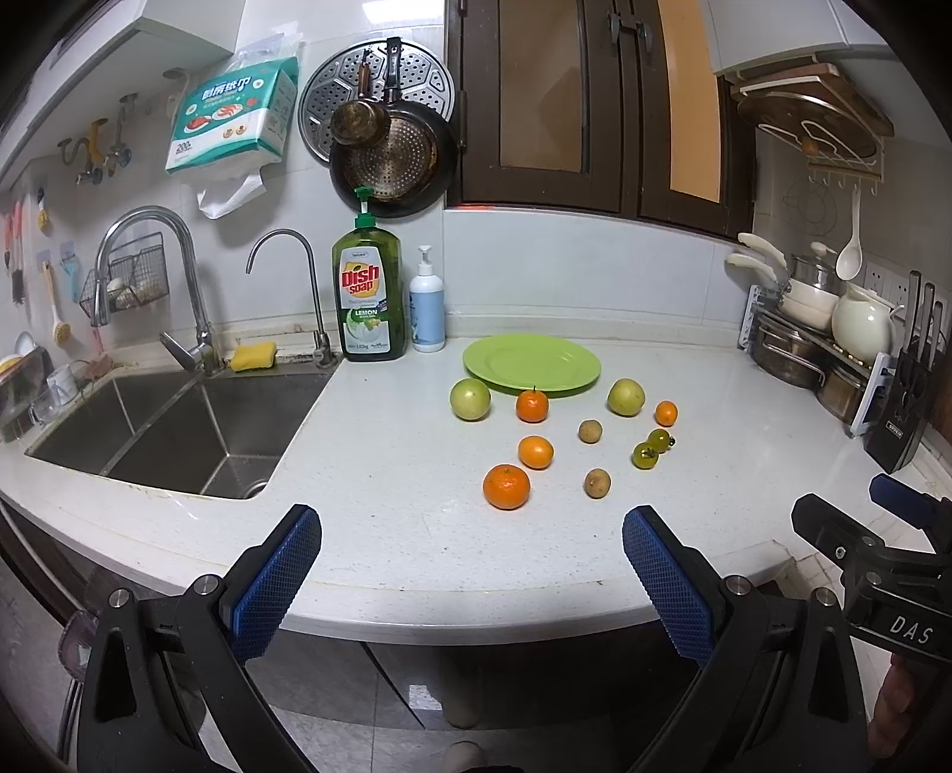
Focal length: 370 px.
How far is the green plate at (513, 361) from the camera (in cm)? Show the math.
Physical size ≈ 21.9 cm
Edges: (463, 356), (600, 368)
Apparent size = √((600 - 463)² + (368 - 356)²) = 138 px
Distance = focal length · physical size / apparent size = 370 · 21.9 / 138 = 58.7 cm
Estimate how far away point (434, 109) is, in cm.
49.0
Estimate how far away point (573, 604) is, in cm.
23.4
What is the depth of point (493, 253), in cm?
64.3
